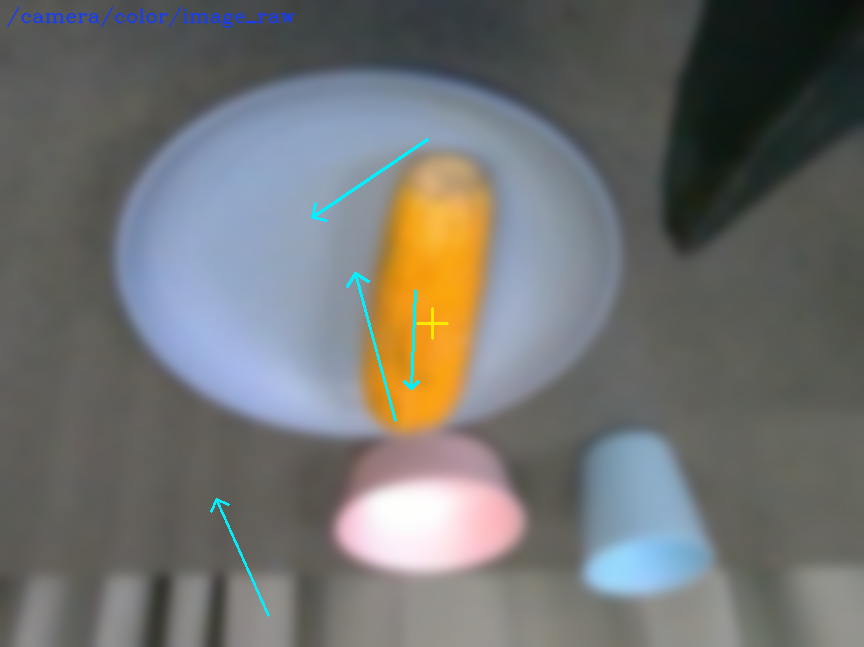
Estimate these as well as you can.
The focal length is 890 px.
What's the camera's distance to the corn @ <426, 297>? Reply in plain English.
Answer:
It's roughly 0.380 metres from the lens.
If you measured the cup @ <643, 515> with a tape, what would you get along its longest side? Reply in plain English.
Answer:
0.106 metres.
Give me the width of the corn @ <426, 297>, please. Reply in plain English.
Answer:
My estimate is 0.047 metres.
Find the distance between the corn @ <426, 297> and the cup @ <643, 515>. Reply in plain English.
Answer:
Best guess: 0.212 metres.
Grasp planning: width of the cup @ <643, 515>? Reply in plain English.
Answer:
Maybe 0.066 metres.
